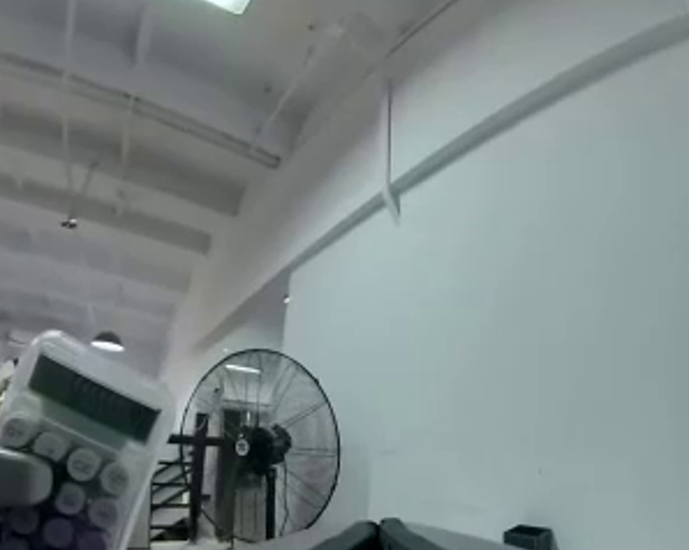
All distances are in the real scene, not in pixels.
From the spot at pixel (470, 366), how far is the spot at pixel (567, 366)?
about 0.30 m
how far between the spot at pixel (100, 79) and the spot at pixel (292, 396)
about 2.85 m
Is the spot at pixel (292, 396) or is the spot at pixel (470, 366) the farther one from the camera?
the spot at pixel (292, 396)
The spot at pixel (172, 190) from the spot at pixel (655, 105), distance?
about 4.16 m
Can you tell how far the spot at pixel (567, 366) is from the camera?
about 0.74 m
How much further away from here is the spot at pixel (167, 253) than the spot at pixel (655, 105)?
about 4.26 m
